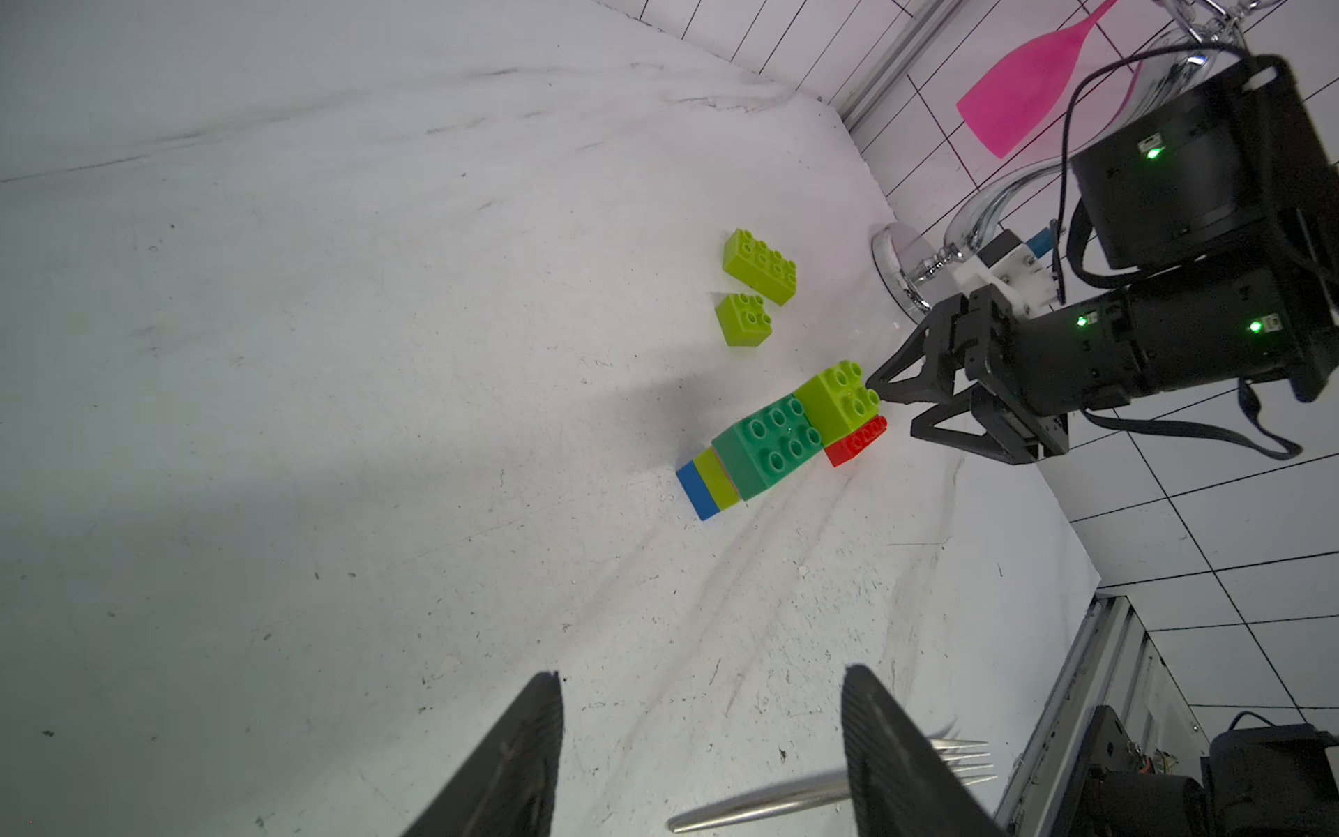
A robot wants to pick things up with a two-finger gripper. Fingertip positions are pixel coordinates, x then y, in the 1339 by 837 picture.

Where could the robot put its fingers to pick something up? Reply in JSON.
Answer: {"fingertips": [[727, 223], [733, 290]]}

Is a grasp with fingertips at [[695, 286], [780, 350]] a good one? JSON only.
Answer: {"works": true}

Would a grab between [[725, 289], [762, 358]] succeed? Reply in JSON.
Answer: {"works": true}

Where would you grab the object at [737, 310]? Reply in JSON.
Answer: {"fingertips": [[724, 289], [760, 359]]}

